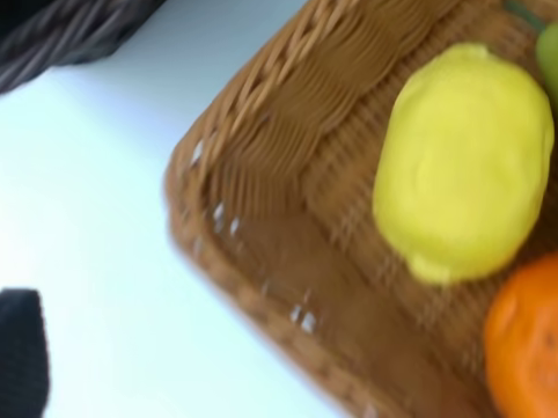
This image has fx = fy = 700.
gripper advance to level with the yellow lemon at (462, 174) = 10.5cm
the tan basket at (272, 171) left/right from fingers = left 1.6cm
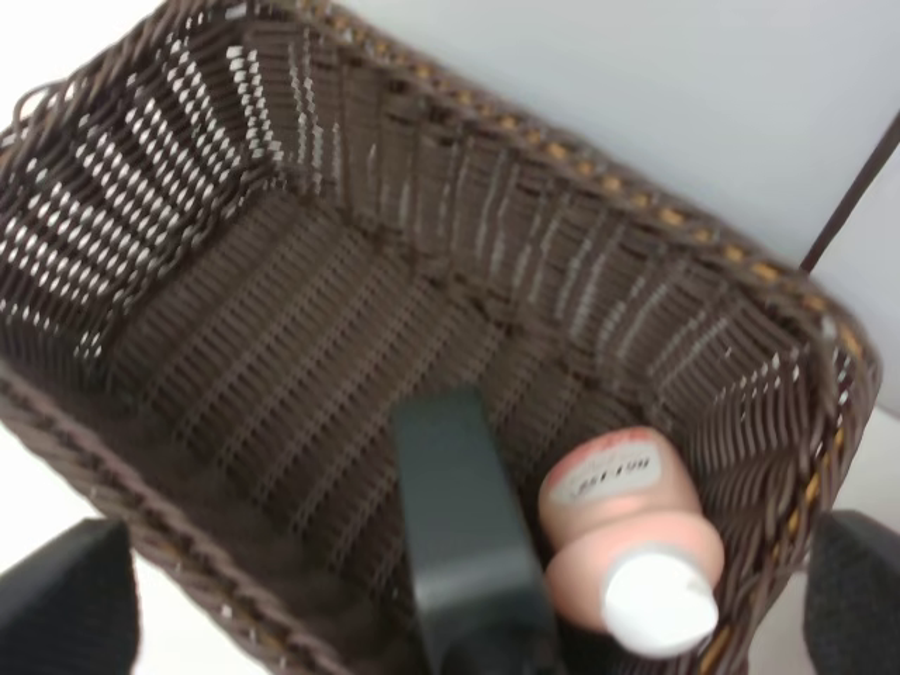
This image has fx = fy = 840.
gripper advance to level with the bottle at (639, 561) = 7.7cm
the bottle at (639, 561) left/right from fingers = right 4.3cm
